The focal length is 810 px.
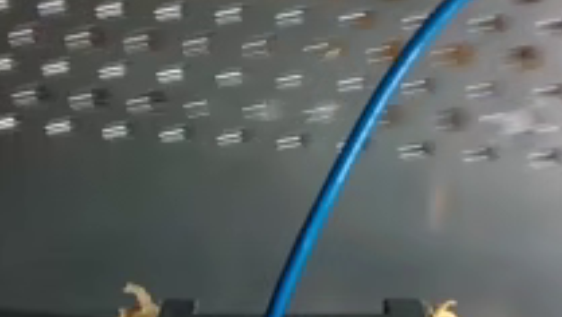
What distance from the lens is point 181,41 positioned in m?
0.27

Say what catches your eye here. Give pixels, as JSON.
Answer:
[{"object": "blue cable", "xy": [361, 138]}]

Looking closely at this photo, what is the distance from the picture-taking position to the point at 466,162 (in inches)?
10.17

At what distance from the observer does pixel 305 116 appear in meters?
0.27

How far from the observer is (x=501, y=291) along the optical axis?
0.26 m

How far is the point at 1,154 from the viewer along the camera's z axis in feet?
0.93

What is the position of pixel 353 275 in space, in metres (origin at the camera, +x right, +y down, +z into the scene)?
(0.024, 0.039, 0.267)

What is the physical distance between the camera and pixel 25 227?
283mm

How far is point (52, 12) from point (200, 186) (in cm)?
7.6

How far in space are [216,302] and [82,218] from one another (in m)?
0.06

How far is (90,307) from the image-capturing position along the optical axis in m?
0.28

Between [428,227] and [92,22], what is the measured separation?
12.9 centimetres

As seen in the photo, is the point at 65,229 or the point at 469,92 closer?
the point at 469,92

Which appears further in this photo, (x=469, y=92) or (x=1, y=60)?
(x=1, y=60)

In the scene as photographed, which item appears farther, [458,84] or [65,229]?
[65,229]

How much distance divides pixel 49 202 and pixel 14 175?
15mm

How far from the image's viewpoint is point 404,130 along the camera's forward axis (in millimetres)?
260

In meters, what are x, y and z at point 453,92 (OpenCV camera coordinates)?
(0.054, -0.020, 0.257)
